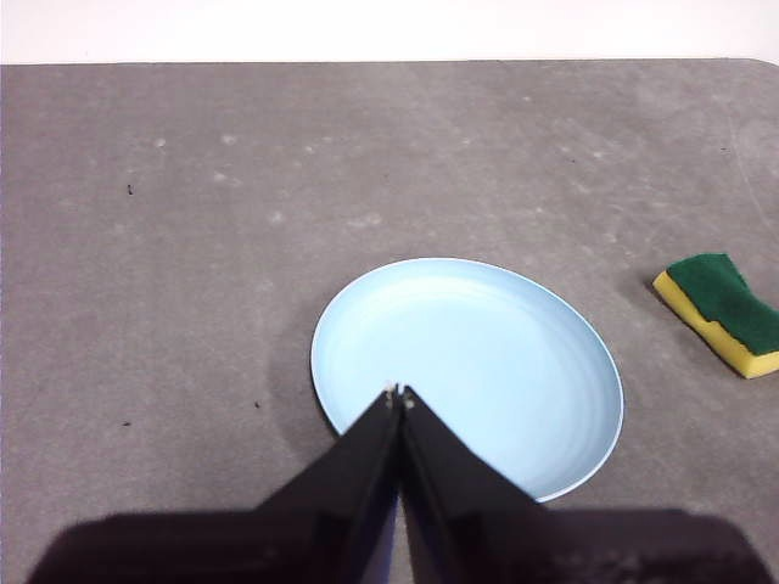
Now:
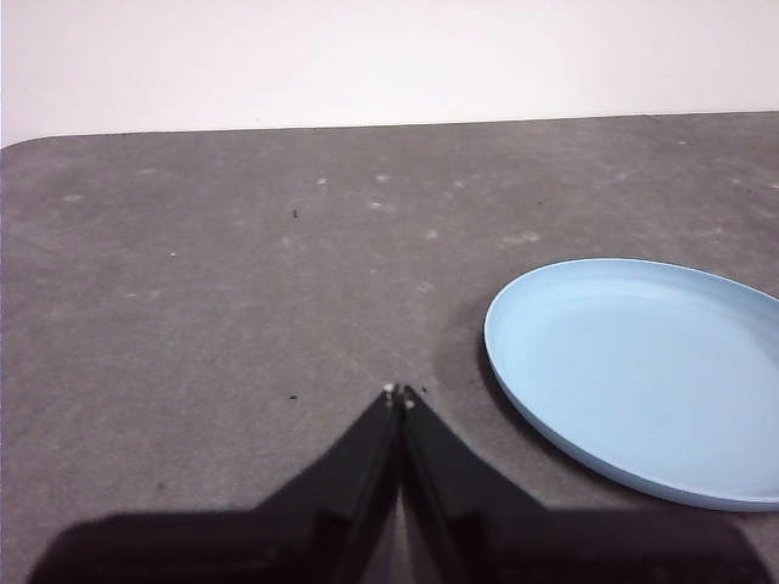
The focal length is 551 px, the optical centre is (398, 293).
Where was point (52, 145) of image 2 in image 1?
out of view
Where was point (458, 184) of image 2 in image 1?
[308, 149]
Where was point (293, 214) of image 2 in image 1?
[128, 191]
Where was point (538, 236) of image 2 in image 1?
[380, 219]
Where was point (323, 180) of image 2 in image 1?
[162, 142]
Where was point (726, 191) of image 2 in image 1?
[553, 162]
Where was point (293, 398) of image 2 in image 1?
[127, 425]
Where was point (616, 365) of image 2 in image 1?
[428, 367]
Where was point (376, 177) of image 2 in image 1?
[222, 137]
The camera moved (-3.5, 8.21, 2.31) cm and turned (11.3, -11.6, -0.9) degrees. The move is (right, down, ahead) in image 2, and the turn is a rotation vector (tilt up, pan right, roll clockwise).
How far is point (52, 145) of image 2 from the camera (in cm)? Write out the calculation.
Same point in image 1: out of view, so can't triangulate
Estimated depth: about 67.8 cm
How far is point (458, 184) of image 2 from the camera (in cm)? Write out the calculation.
Same point in image 1: (308, 149)
Lens distortion: small
Without the rotation = (308, 149) rotated by (-11.3, 11.6, 0.9) degrees = (423, 262)
Disparity in y = 262 - 184 = 78 px
Pixels from centre = 262 - 293 = -31 px
Depth = (focal length * move down - pixels from centre * move ahead) / disparity = (551 * 8.21 - (-31) * 2.31) / 78 = (4523.71 - (-71.61)) / 78 = 4595.32 / 78 = 58.9 cm
